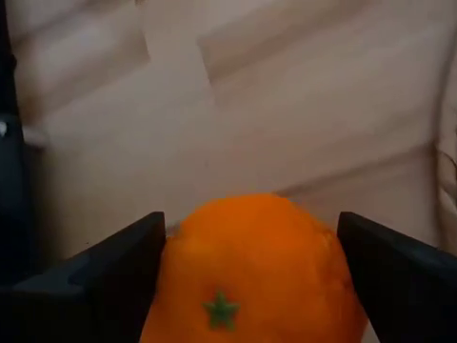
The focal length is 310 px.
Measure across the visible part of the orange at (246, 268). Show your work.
Real size ≈ 5.5 cm
Opposite edges: (160, 268), (347, 268)
Size in the image = 347 - 160 = 187 px
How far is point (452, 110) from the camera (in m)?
0.115
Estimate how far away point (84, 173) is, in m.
0.171
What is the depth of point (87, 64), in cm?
17.7
